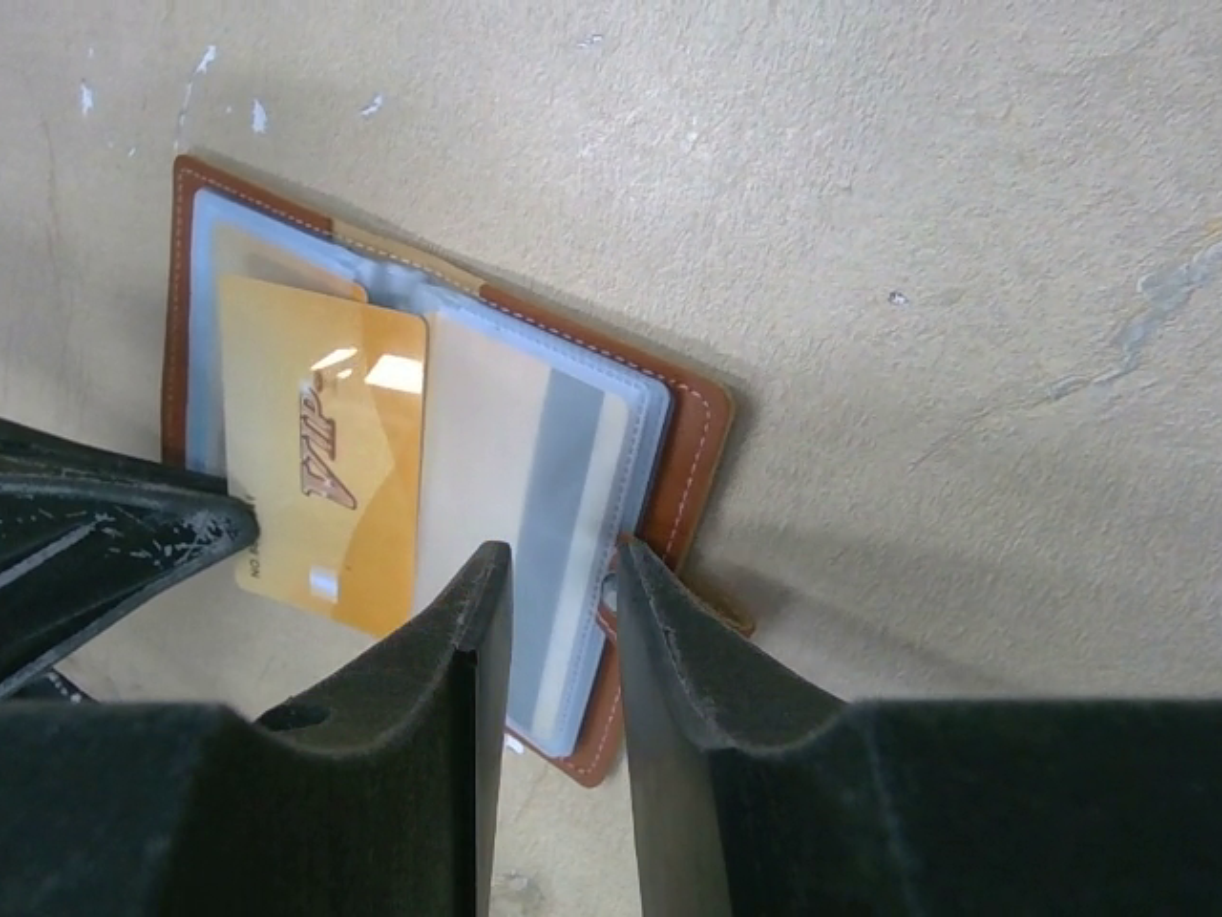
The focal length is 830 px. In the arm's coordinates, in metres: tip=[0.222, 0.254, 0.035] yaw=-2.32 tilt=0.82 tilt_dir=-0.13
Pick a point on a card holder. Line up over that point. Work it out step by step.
Card holder: pixel (671, 491)
Going straight down, the gripper lands at: (615, 527)
Offset right in the image ≈ 0.010 m
Offset up in the image ≈ 0.008 m
Image right, in the arm's axes = (cos(yaw), sin(yaw)) = (cos(-2.32), sin(-2.32)) = (-0.681, -0.732)
Image up, in the arm's axes = (-sin(yaw), cos(yaw)) = (0.732, -0.681)
Move = offset right × image right + offset up × image up = 0.010 × (-0.681, -0.732) + 0.008 × (0.732, -0.681) = (-0.001, -0.013) m
New position = tip + move = (0.222, 0.254) + (-0.001, -0.013) = (0.221, 0.241) m
Distance to move = √((-0.001)² + (-0.013)²) = 0.013 m
Already lined up (within 0.02 m)? 0.013 < 0.02, so yes
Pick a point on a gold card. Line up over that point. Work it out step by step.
Gold card: pixel (321, 354)
Going straight down, the gripper lands at: (615, 527)
Offset right in the image ≈ -0.072 m
Offset up in the image ≈ 0.031 m
Image right, in the arm's axes = (cos(yaw), sin(yaw)) = (cos(-2.32), sin(-2.32)) = (-0.681, -0.732)
Image up, in the arm's axes = (-sin(yaw), cos(yaw)) = (0.732, -0.681)
Move = offset right × image right + offset up × image up = -0.072 × (-0.681, -0.732) + 0.031 × (0.732, -0.681) = (0.072, 0.032) m
New position = tip + move = (0.222, 0.254) + (0.072, 0.032) = (0.294, 0.286) m
Distance to move = √(0.072² + 0.032²) = 0.079 m
Already lined up (within 0.02 m)? 0.079 ≥ 0.02, so no
